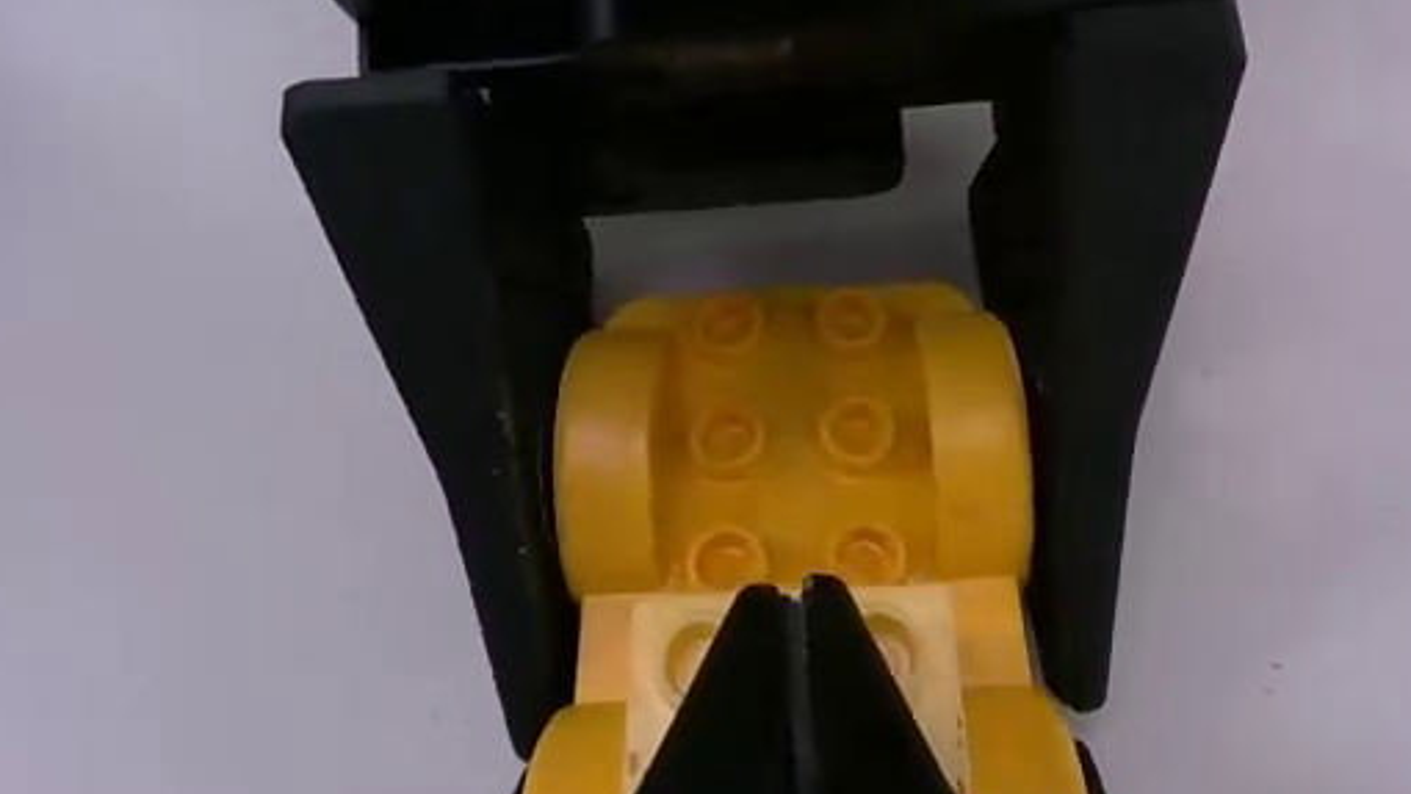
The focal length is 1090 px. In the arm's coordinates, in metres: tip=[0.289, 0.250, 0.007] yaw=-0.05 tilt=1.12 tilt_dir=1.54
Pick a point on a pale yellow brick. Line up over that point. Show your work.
Pale yellow brick: at (983, 621)
Going straight down, the gripper lands at: (812, 769)
Gap right in the image ≈ 0.020 m
Gap up in the image ≈ 0.009 m
Image right, in the arm's axes = (cos(yaw), sin(yaw)) = (cos(-0.05), sin(-0.05)) = (0.999, -0.050)
Image up, in the arm's axes = (-sin(yaw), cos(yaw)) = (0.050, 0.999)
Move = gap right * image right + gap up * image up = 0.020 * (0.999, -0.050) + 0.009 * (0.050, 0.999) = (0.020, 0.008) m
Goal = tip + move = (0.289, 0.250) + (0.020, 0.008) = (0.309, 0.258) m
Distance to move = sqrt(0.020^2 + 0.008^2) = 0.022 m
Lined up to begin with (within 0.02 m)? 0.022 >= 0.02, so no
